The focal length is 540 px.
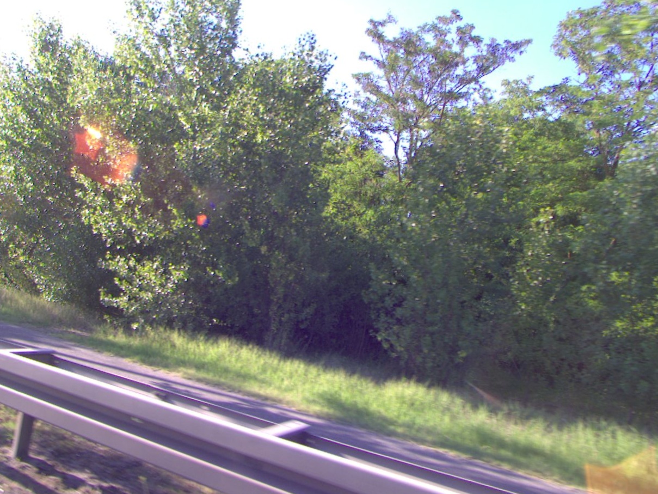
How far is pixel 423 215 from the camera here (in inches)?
342

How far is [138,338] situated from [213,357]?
192 centimetres

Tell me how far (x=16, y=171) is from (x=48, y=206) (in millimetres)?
1187

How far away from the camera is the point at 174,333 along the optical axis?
9.51 meters

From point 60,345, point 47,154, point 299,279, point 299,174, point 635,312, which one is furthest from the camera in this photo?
point 47,154

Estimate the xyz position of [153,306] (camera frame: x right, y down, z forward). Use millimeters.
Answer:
(-3322, 1082, 9854)

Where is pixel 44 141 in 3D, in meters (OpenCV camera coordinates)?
(-7.30, -2.61, 13.36)

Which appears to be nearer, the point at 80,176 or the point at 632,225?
the point at 632,225

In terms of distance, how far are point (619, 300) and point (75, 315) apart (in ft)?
33.7

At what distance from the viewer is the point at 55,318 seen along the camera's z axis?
10.8m

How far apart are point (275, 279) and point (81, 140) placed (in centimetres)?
615

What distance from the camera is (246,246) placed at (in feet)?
35.9

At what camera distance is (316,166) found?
10.7 meters

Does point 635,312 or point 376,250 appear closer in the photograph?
point 635,312

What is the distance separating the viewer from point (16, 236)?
1240cm

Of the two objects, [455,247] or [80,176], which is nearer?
[455,247]

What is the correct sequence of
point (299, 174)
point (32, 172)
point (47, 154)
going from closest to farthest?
point (299, 174) → point (47, 154) → point (32, 172)

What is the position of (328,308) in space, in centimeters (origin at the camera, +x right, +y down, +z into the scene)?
(-3, 138, 1251)

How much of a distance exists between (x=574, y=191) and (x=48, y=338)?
1646 centimetres

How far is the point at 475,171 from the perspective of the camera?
31.7 ft

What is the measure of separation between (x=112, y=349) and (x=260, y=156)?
4.89 metres

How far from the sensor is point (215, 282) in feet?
33.3

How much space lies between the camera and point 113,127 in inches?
418
